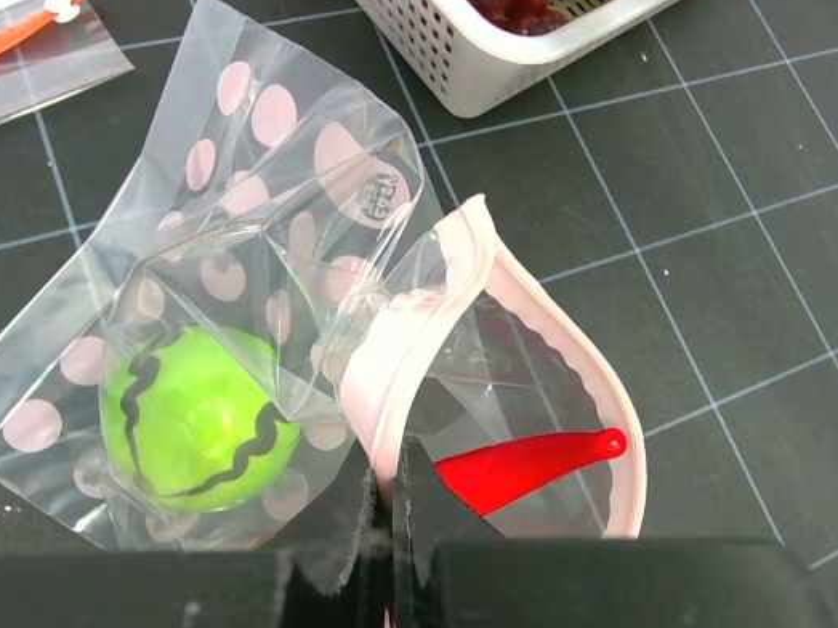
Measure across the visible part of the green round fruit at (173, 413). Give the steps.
Actual size ≈ 9.7 cm
Endpoints: (124, 364), (255, 495)
Size in pixels = sqrt((255 - 124)^2 + (495 - 364)^2) = 185 px
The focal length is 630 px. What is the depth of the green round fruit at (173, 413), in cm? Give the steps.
Distance = focal length * actual size / size in pixels = 630 * 9.7 / 185 = 33.0 cm
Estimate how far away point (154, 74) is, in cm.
36.5
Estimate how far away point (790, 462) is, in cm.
38.3
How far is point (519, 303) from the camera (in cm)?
17.9
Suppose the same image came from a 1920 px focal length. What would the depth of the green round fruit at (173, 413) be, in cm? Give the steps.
Distance = focal length * actual size / size in pixels = 1920 * 9.7 / 185 = 100.7 cm
